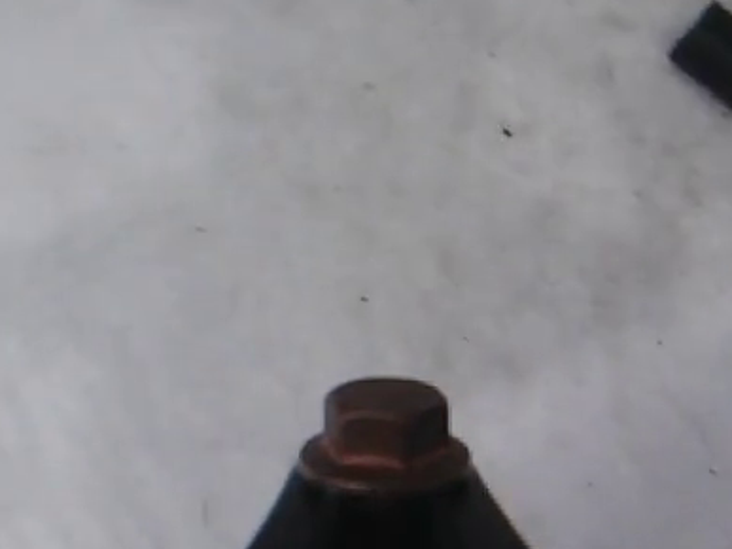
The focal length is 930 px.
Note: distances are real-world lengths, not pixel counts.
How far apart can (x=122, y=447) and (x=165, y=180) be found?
0.068 metres

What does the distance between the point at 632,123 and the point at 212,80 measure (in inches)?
4.35

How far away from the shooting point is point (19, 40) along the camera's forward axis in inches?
9.74

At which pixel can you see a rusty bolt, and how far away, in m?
[386,430], 0.103 m

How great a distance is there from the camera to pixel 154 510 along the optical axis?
0.760 feet

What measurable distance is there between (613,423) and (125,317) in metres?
0.126

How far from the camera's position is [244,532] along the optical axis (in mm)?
231

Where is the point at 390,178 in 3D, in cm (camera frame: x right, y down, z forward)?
(0.6, -2.5, 24.2)

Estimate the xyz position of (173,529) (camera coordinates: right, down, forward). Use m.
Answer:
(-0.047, 0.062, 0.231)

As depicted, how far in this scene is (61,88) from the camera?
246 mm

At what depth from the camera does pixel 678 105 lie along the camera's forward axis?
0.800 feet

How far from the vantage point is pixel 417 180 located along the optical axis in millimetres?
242

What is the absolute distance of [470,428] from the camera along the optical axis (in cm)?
23.4

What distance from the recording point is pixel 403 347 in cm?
23.7

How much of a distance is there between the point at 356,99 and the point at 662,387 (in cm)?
10.8
